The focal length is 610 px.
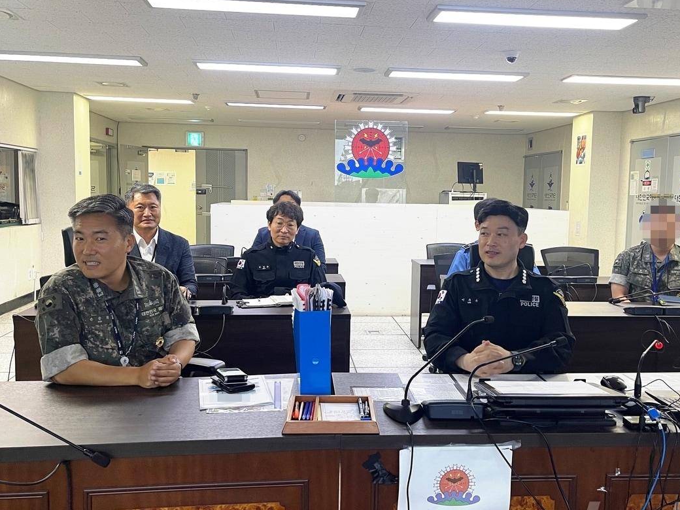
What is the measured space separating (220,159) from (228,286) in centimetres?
880

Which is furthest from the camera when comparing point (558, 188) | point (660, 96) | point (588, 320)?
point (558, 188)

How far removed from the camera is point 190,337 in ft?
8.06

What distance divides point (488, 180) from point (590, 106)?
4.69m

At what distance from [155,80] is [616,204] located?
6810mm

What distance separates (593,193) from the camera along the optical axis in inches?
359

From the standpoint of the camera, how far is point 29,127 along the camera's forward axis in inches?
328

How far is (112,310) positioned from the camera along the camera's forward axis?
2319mm

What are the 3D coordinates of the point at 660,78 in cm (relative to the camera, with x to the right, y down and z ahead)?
(347, -192, 644)

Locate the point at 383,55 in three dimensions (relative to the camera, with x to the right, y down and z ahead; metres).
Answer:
(0.41, -1.88, 5.74)

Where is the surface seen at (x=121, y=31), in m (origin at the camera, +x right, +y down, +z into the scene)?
(-1.80, -1.85, 5.14)

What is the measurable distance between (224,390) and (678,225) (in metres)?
3.23

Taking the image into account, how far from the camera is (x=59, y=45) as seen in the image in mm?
5701

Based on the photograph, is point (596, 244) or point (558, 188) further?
point (558, 188)

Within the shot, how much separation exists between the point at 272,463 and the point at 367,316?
6.16 metres

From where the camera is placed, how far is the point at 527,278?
2587mm

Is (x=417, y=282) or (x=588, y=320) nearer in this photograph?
(x=588, y=320)

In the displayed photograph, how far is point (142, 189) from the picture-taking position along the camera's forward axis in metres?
4.14

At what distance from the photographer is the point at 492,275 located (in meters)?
2.62

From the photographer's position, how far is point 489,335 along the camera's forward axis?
8.50ft

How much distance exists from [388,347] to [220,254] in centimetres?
192

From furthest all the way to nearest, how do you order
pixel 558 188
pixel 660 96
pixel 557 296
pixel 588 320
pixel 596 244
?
pixel 558 188, pixel 596 244, pixel 660 96, pixel 588 320, pixel 557 296

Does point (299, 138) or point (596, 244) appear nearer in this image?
point (596, 244)
